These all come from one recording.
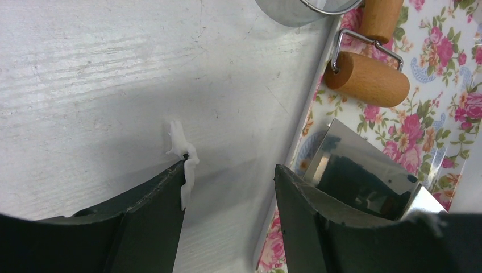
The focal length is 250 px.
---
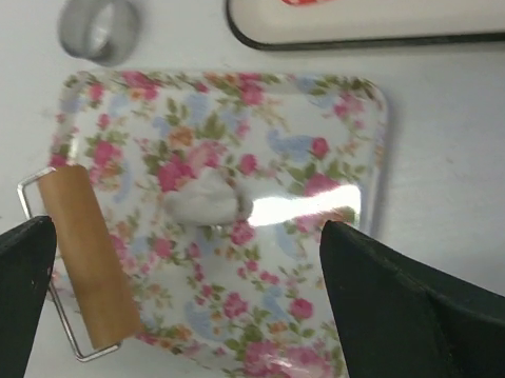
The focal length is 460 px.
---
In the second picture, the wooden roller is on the left.
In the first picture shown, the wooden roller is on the right.
